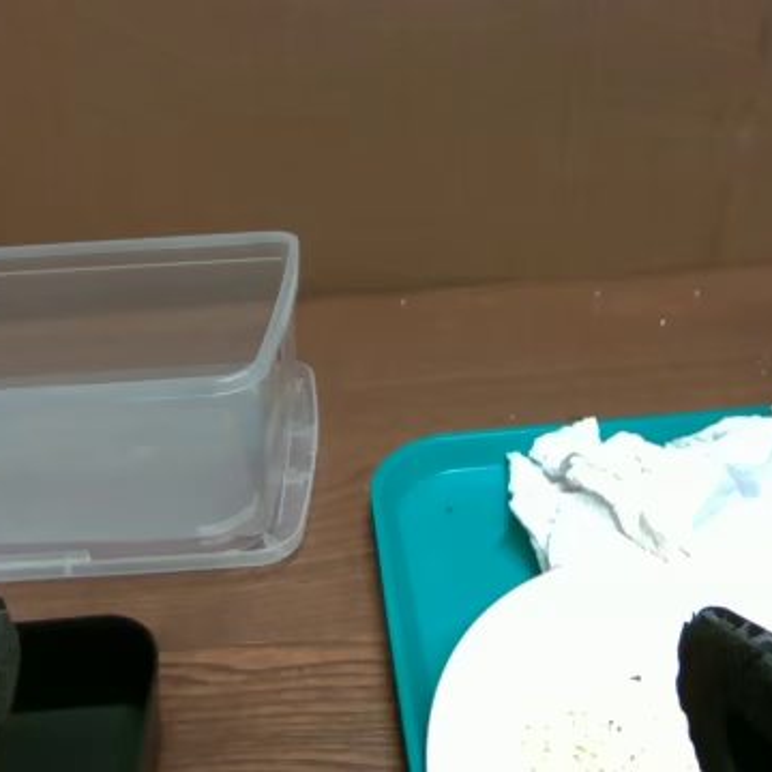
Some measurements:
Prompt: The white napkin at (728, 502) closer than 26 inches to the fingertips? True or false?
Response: true

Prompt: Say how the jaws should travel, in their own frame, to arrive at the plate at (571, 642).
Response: 3.3 inches to the right, 5.2 inches down, 5.0 inches forward

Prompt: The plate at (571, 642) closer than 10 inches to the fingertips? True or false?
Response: true

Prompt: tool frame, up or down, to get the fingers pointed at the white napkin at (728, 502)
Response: down

